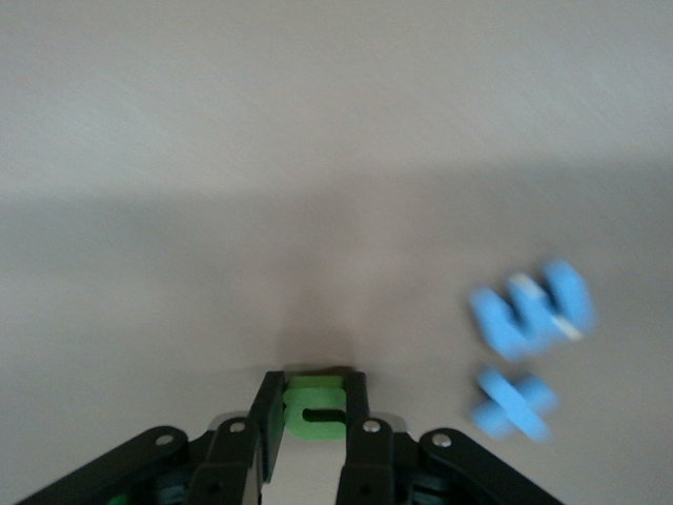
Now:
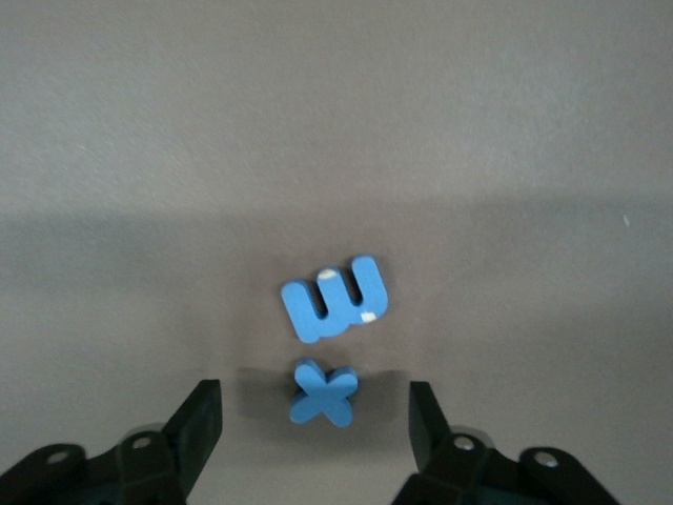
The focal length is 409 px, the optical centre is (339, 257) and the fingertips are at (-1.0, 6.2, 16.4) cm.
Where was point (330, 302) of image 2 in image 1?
[533, 318]
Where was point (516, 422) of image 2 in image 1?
out of view
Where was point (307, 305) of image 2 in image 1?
[508, 321]
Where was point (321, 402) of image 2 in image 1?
[518, 417]
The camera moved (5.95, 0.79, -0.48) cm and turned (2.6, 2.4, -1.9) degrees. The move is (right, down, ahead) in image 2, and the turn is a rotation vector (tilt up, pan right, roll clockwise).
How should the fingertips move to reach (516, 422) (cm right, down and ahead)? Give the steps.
Same point in image 1: out of view, so can't triangulate
Estimated depth ≈ 16.3 cm
Right of the camera = (x − centre x) × depth / focal length = (516 − 339) × 16.3 / 409 = 7.1 cm
Down from the camera = (y − centre y) × depth / focal length = (422 − 257) × 16.3 / 409 = 6.6 cm
Offset = (right, down, depth) − fingertips = (7.1, 6.6, 16.3) − (-1.0, 6.2, 16.4) = (8.1, 0.4, -0.1) cm
Would the fingertips close on that exact spot? no
